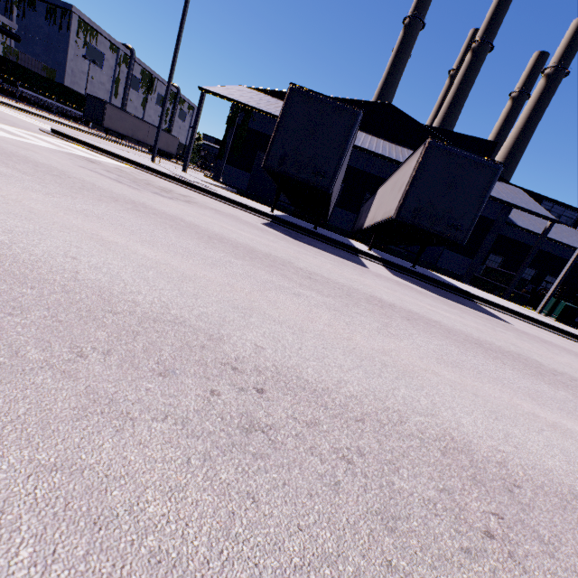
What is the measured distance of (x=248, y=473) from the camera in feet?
3.96

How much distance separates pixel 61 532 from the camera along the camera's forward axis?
830mm

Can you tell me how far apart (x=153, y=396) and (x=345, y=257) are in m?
8.96

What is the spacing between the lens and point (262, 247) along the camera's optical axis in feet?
19.8

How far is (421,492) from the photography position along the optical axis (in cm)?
145

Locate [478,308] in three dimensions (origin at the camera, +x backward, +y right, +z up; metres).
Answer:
(-10.15, 6.64, -0.68)

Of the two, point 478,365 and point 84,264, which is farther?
point 478,365

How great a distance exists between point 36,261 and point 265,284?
224 centimetres

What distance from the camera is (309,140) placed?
988cm

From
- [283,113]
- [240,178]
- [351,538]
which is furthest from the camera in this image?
[240,178]

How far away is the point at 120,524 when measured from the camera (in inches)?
35.3

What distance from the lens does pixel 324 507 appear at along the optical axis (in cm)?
119

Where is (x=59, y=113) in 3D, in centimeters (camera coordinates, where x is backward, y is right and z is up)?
(-4338, -3450, 2636)

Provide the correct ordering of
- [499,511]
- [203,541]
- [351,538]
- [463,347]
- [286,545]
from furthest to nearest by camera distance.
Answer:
1. [463,347]
2. [499,511]
3. [351,538]
4. [286,545]
5. [203,541]

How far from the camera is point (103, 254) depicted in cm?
277

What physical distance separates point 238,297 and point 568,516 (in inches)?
110

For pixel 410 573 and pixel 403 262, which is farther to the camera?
pixel 403 262

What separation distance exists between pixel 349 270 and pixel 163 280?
217 inches

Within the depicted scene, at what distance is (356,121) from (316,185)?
2395 mm

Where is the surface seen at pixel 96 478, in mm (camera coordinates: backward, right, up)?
(-988, -659, -647)

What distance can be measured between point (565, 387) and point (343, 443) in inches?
190

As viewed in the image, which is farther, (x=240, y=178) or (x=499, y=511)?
(x=240, y=178)

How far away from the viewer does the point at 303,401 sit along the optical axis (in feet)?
5.86
